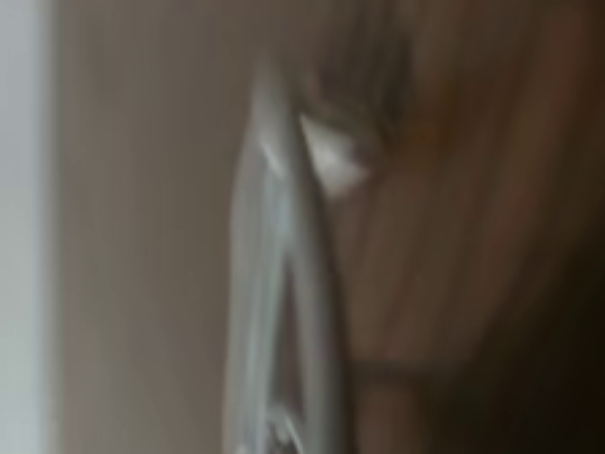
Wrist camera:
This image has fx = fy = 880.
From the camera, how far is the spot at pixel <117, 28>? About 0.258 m
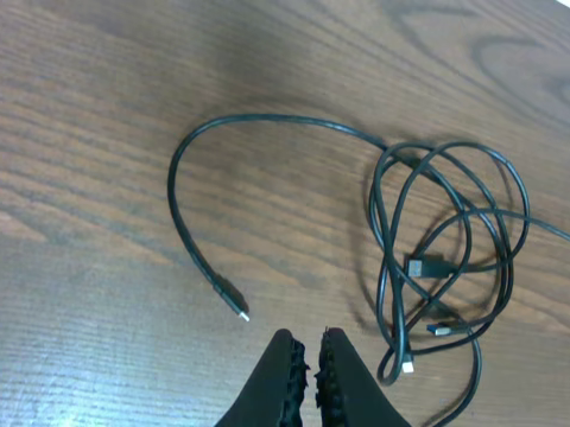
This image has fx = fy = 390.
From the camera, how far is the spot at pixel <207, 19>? About 0.281 m
